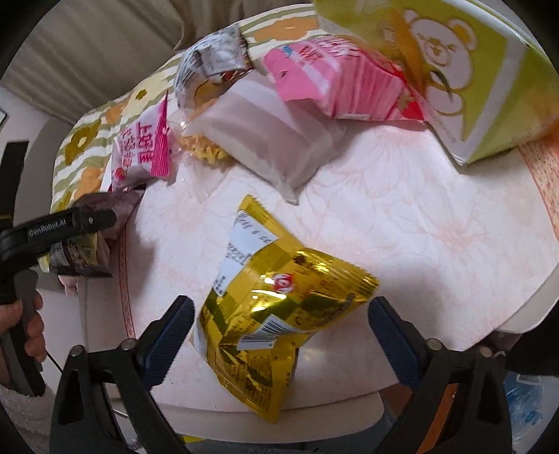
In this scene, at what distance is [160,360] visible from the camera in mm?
65

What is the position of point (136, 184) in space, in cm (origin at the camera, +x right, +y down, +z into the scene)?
(-15.3, -5.7, 18.8)

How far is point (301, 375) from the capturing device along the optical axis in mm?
111

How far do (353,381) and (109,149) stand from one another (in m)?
1.024

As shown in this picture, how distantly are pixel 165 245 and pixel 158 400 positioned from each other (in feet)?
0.478

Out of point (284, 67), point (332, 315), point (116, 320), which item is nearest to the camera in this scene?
point (332, 315)

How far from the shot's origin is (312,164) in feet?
0.434

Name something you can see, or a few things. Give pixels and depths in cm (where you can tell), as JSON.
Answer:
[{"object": "green bear box", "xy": [472, 87]}, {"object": "grey-white bag", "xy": [266, 136], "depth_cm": 12.5}, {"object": "pink pack", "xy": [332, 84], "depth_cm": 9.1}, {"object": "table", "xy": [419, 217], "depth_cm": 11.3}, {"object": "gold snack bag", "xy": [276, 314], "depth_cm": 9.1}]

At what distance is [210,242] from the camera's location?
5.93 inches

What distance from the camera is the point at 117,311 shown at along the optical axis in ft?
0.550

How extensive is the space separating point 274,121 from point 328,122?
0.037 meters

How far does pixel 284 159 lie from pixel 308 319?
0.308 feet

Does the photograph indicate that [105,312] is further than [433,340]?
Yes

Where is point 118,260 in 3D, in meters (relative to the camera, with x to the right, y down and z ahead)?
(-0.172, 0.024, 0.182)

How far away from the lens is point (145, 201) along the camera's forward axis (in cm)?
18.7

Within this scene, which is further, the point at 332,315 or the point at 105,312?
the point at 105,312

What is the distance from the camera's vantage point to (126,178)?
0.173 m

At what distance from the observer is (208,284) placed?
144mm
